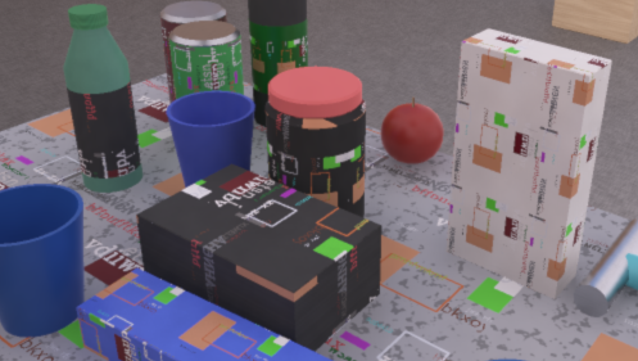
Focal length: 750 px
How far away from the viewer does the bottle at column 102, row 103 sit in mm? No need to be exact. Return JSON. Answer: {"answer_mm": 668}
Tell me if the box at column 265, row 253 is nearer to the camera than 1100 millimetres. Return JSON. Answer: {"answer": true}
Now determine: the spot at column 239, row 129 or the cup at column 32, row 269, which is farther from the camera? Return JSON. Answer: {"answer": "spot at column 239, row 129"}
